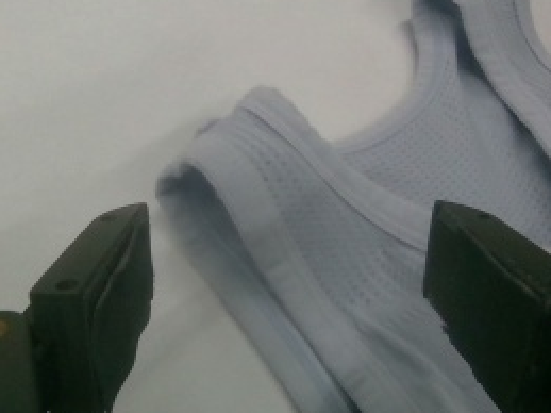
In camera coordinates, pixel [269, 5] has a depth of 24cm.
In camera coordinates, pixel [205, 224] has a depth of 16cm.
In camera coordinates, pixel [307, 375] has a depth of 15cm.
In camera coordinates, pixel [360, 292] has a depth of 16cm.
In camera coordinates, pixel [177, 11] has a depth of 22cm.
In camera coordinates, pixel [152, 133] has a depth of 18cm.
